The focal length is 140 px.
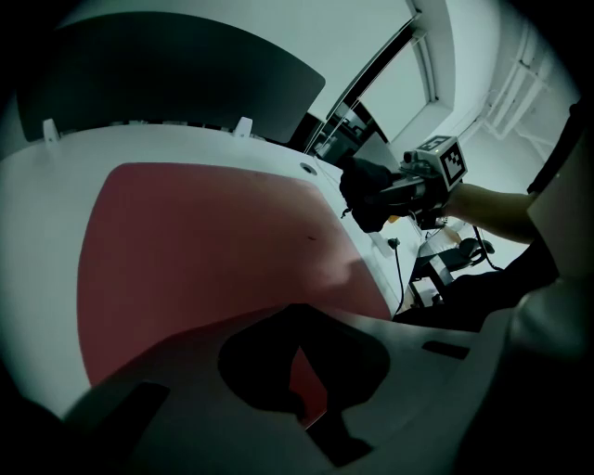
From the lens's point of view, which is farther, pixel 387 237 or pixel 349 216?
pixel 387 237

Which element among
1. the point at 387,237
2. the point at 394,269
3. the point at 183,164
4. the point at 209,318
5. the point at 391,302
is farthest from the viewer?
the point at 387,237

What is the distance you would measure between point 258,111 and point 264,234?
0.350 metres

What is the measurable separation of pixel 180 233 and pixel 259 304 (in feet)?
0.397

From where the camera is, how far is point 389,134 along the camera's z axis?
920mm

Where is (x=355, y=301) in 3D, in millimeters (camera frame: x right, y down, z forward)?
(93, 110, 215)

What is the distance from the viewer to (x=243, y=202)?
211 mm

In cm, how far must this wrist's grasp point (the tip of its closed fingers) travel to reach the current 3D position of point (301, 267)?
9.0

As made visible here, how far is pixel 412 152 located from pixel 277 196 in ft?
0.856

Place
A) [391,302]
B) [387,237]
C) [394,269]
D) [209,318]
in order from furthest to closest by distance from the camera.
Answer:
[387,237]
[394,269]
[391,302]
[209,318]

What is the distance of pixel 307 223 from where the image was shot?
0.267 meters

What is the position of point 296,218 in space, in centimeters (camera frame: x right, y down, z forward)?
(-0.6, -3.4, 25.7)

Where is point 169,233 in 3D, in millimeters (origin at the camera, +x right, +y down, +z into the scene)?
(-146, -4, 125)

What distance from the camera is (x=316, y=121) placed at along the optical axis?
0.607 meters

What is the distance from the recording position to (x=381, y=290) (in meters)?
0.276

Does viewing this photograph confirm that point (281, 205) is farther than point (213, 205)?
Yes

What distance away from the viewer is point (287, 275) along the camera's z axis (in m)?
0.181

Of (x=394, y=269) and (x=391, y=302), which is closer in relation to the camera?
(x=391, y=302)

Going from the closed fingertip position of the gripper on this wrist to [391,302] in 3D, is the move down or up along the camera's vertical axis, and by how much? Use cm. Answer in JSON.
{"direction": "down", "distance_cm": 9.7}

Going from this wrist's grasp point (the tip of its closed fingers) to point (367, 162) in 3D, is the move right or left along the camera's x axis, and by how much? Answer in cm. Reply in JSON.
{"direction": "right", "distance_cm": 8.5}

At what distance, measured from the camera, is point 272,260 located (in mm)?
181

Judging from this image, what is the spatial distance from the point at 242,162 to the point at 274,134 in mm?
195

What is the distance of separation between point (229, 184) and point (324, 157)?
0.919 m

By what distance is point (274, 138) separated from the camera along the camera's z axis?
390 millimetres

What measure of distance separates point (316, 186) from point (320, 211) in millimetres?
111

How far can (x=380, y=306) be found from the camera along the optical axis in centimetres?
24.3

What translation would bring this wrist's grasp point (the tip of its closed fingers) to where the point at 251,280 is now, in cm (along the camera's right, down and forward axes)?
(-6.2, -0.3, 4.2)
